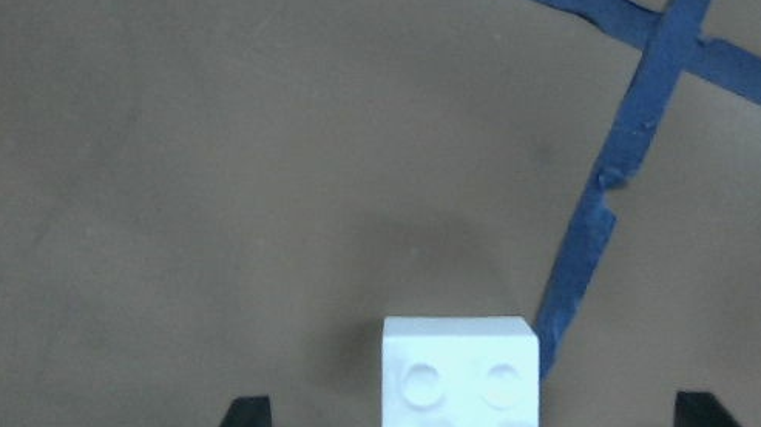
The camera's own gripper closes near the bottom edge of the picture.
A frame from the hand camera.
> Tell me the sideways distance I'd have to cover to line up with the block at pixel x=460, y=375. In centimeters, please. Count right as positive.
-0.3
> how much up/down does the arm need to go, in the gripper's own frame, to face the block at pixel x=460, y=375 straight on
In centimeters, please. Use signs: + is down.
-1.6
